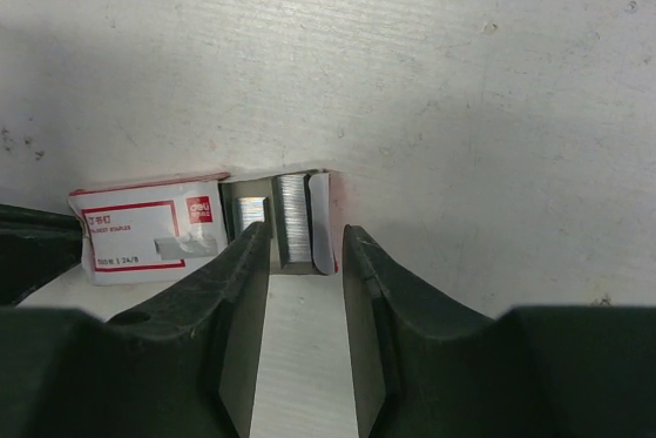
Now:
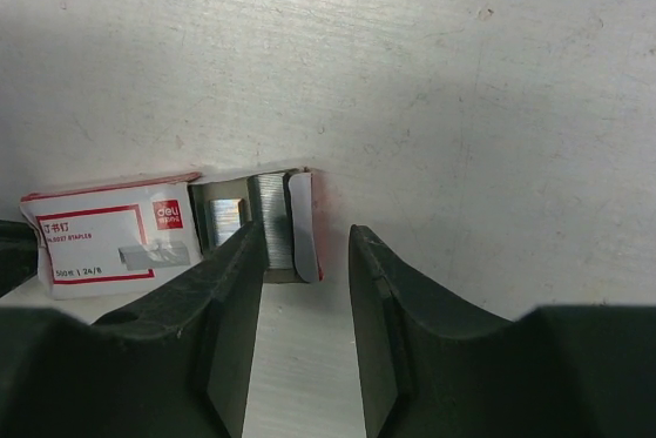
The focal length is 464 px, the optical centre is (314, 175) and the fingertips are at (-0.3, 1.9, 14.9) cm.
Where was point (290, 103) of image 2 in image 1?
[313, 110]
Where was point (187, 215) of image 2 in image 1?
[216, 210]
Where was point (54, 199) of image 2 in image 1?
[98, 194]
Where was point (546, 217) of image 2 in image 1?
[549, 215]
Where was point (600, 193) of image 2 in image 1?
[600, 192]
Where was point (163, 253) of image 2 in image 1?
[194, 244]
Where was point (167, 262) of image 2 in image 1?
[197, 253]
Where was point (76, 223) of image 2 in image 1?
[117, 216]
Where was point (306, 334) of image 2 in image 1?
[326, 323]
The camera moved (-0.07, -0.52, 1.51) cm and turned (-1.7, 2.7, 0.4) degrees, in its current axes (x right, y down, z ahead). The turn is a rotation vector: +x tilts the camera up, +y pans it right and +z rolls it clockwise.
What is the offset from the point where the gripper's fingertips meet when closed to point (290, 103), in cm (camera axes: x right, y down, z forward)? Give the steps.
In image 1: (313, 110)
Lens distortion: small
Corrected for the turn = (313, 110) rotated by (1.7, -2.7, -0.4) degrees = (291, 96)
Disparity in y = 96 - 103 = -7 px, too small to triangulate
Depth ≈ 15.4 cm
Right of the camera = (x - centre x) · depth / focal length = (290 - 314) · 15.4 / 464 = -0.8 cm
Down from the camera = (y - centre y) · depth / focal length = (103 - 175) · 15.4 / 464 = -2.4 cm
Offset = (right, down, depth) - fingertips = (-0.8, -2.4, 15.4) - (-0.3, 1.9, 14.9) = (-0.5, -4.3, 0.5) cm
Between the fingers? no
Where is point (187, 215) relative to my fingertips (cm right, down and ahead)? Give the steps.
In image 1: (216, 210)
Lens distortion: small
Corrected for the turn = (216, 210) rotated by (1.7, -2.7, -0.4) degrees = (193, 197)
Disparity in y = 197 - 215 = -18 px
Pixels from centre = 197 - 175 = 22 px
Depth = (focal length · move down - pixels from centre · move ahead) / disparity = (464 · (-0.52) - 22 · 1.51) / (-18) = (-241.28 - 33.22) / (-18) = -274.5 / (-18) = 15.2 cm
Right of the camera = (x - centre x) · depth / focal length = (187 - 314) · 15.2 / 464 = -4.2 cm
Down from the camera = (y - centre y) · depth / focal length = (215 - 175) · 15.2 / 464 = 1.3 cm
Offset = (right, down, depth) - fingertips = (-4.2, 1.3, 15.2) - (-0.3, 1.9, 14.9) = (-3.9, -0.6, 0.3) cm
Between the fingers? maybe
